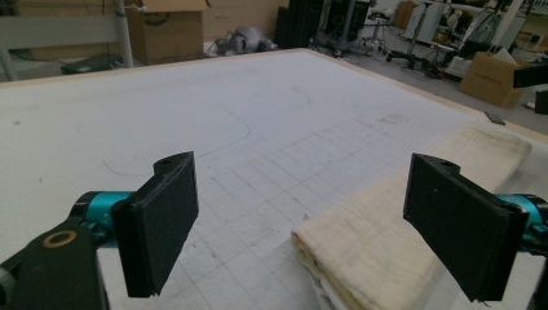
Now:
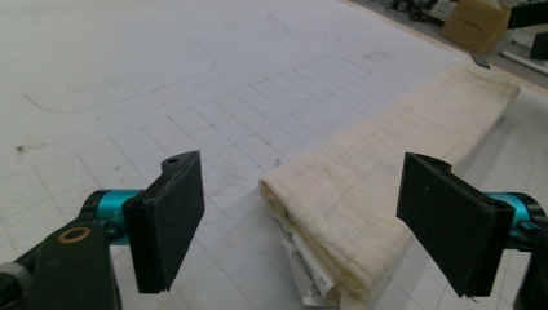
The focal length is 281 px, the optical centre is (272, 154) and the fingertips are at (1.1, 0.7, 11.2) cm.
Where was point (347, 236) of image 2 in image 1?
[368, 281]
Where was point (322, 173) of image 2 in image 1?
[345, 226]
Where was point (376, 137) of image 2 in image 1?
[392, 194]
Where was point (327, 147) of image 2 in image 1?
[348, 203]
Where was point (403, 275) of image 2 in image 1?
out of view
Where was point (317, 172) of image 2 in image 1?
[340, 225]
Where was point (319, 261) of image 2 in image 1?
[345, 303]
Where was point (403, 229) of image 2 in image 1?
[420, 275]
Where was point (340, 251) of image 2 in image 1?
[363, 294]
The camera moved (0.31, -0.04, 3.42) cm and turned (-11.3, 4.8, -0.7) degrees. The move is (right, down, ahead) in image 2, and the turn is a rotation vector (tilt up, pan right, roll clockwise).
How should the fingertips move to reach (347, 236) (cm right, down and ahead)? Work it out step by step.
Match in image 1: (368, 281)
Lens distortion: small
Corrected for the turn = (368, 281) rotated by (11.3, -4.8, 0.7) degrees = (336, 218)
Disparity in y = 218 - 236 = -18 px
Pixels from centre = 218 - 154 = 64 px
Depth = (focal length * move down - pixels from centre * move ahead) / disparity = (281 * (-0.04) - 64 * 3.42) / (-18) = (-11.24 - 218.88) / (-18) = -230.12 / (-18) = 12.8 cm
Right of the camera = (x - centre x) * depth / focal length = (347 - 272) * 12.8 / 281 = 3.4 cm
Down from the camera = (y - centre y) * depth / focal length = (236 - 154) * 12.8 / 281 = 3.7 cm
Offset = (right, down, depth) - fingertips = (3.4, 3.7, 12.8) - (1.1, 0.7, 11.2) = (2.3, 3.0, 1.6) cm
Between the fingers? no
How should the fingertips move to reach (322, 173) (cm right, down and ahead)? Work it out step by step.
Match in image 1: (345, 226)
Lens distortion: small
Corrected for the turn = (345, 226) rotated by (11.3, -4.8, 0.7) degrees = (318, 169)
Disparity in x = 318 - 322 = -4 px, too small to triangulate
Estimated depth: about 16.3 cm
Right of the camera = (x - centre x) * depth / focal length = (322 - 272) * 16.3 / 281 = 2.9 cm
Down from the camera = (y - centre y) * depth / focal length = (173 - 154) * 16.3 / 281 = 1.1 cm
Offset = (right, down, depth) - fingertips = (2.9, 1.1, 16.3) - (1.1, 0.7, 11.2) = (1.8, 0.4, 5.1) cm
Between the fingers? no
